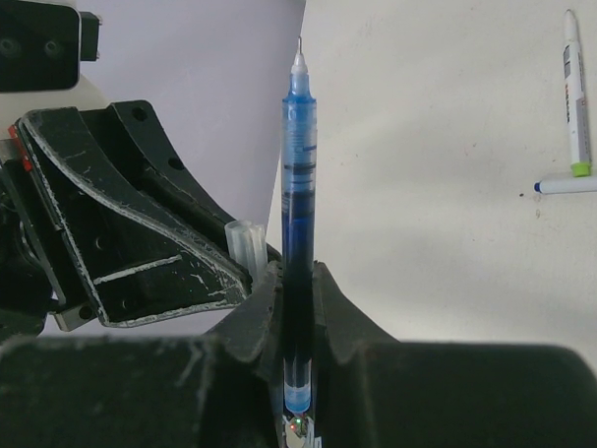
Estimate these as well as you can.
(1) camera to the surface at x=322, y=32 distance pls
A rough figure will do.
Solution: Looks like 28in.
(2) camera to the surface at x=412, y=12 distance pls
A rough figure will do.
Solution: Looks like 18in.
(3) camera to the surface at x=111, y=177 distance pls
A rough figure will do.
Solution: Looks like 6in.
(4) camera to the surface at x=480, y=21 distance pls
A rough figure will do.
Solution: Looks like 14in.
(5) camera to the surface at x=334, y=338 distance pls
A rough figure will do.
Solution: Looks like 3in.
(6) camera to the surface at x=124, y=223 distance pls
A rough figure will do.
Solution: Looks like 7in.
